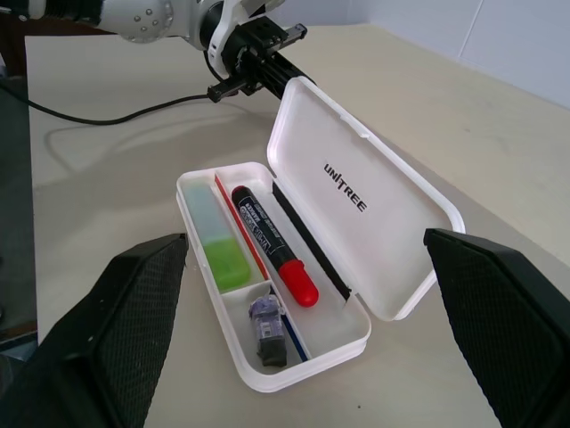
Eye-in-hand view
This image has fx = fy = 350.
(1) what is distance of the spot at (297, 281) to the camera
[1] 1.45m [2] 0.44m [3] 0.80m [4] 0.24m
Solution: 4
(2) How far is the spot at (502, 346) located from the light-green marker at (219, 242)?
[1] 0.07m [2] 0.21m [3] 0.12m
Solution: 2
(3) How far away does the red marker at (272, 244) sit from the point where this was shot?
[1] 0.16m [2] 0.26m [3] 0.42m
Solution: 2
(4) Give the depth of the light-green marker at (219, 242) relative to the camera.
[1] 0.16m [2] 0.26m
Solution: 2
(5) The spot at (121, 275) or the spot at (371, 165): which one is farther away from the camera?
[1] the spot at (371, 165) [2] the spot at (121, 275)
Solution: 1
